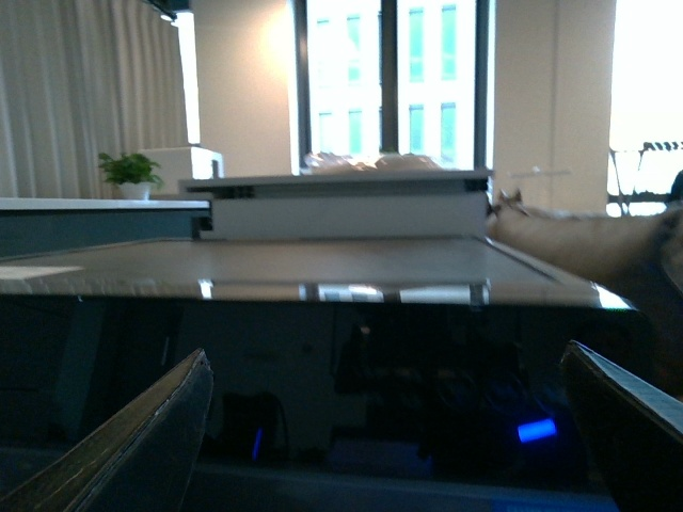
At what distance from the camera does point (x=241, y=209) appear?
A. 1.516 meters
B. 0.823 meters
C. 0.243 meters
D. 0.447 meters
B
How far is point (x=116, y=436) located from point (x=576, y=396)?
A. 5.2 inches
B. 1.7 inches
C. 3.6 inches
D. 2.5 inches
C
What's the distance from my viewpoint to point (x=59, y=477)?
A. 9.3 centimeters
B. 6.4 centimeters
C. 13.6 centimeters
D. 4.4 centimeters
B
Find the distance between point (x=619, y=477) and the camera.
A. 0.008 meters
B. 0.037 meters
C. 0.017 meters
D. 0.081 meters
D
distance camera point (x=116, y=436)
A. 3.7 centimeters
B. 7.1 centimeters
B
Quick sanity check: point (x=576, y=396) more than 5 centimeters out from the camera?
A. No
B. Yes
B
